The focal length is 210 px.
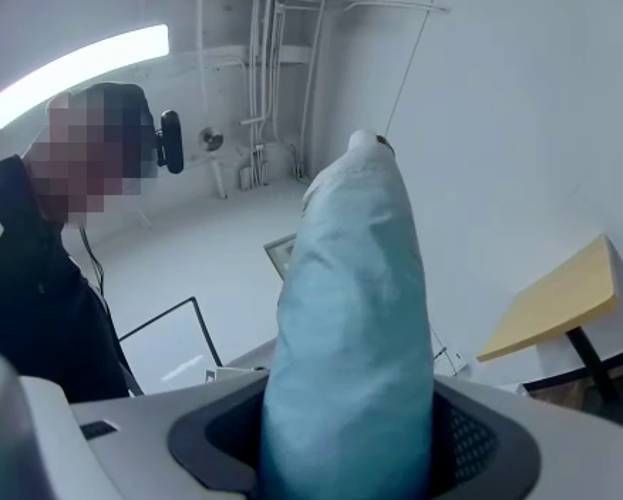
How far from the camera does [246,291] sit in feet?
5.35

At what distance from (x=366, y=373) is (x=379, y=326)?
1.9 cm

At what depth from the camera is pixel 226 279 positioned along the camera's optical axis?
1679 mm

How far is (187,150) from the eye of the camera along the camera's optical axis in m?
1.81

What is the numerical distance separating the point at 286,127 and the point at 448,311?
2295 mm

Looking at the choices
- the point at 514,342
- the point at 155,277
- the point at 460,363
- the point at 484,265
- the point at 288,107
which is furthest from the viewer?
the point at 288,107

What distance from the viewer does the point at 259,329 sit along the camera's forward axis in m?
1.46

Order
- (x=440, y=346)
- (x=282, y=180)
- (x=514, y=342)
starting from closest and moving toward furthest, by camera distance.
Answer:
(x=514, y=342) → (x=440, y=346) → (x=282, y=180)

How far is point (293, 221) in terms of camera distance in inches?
81.67

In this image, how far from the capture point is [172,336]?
937 millimetres

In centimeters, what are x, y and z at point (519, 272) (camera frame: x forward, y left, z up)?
(87.9, -118.1, -11.0)

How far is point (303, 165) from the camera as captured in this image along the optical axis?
2.41 meters

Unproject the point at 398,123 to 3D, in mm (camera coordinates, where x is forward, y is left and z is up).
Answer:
(1303, -569, 891)

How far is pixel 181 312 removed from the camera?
3.307 ft

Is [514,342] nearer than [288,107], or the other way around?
[514,342]

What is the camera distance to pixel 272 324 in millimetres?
1488

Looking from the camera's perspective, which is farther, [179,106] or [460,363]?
[179,106]

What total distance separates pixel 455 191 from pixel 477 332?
1.07 metres

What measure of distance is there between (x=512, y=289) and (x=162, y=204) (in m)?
2.95

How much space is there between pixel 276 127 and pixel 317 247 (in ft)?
7.41

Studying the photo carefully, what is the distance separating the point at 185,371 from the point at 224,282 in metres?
0.86

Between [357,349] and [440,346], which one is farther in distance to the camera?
[440,346]

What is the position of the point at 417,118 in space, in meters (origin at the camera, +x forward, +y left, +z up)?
(1.166, -0.640, 0.857)
